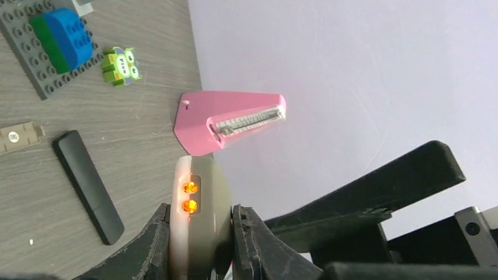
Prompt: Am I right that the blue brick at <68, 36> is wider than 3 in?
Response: No.

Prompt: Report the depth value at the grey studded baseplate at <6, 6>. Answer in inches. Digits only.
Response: 14.4

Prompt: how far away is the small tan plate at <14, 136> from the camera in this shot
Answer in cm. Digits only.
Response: 36.4

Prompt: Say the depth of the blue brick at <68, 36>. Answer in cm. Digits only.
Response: 38.9

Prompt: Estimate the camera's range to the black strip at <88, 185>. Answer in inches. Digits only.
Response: 17.4

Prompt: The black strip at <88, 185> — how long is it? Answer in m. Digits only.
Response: 0.153

